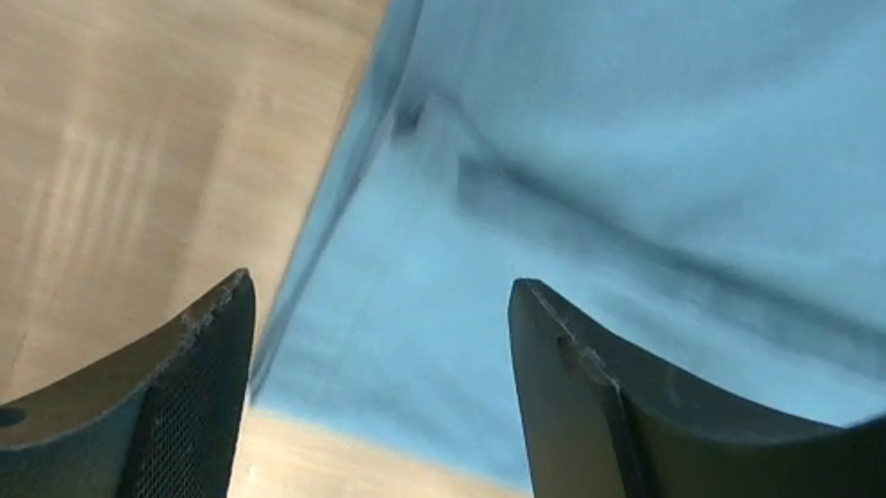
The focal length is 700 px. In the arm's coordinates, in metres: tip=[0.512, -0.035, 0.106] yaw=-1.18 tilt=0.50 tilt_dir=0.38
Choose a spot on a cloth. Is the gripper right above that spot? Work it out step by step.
Cloth: pixel (670, 83)
Where the gripper would land: (389, 159)
Gap right in the picture: about 0.089 m
Gap up in the picture: about 0.026 m
Picture right, in the arm's axes = (cos(yaw), sin(yaw)) = (cos(-1.18), sin(-1.18)) = (0.381, -0.925)
Picture up, in the arm's axes = (-sin(yaw), cos(yaw)) = (0.925, 0.381)
Move = gap right * picture right + gap up * picture up = 0.089 * (0.381, -0.925) + 0.026 * (0.925, 0.381) = (0.058, -0.072) m
Target = tip + move = (0.512, -0.035) + (0.058, -0.072) = (0.570, -0.107) m
Length of the move = sqrt(0.058^2 + (-0.072)^2) = 0.092 m
Lined up (within 0.02 m)? 0.092 >= 0.02, so no
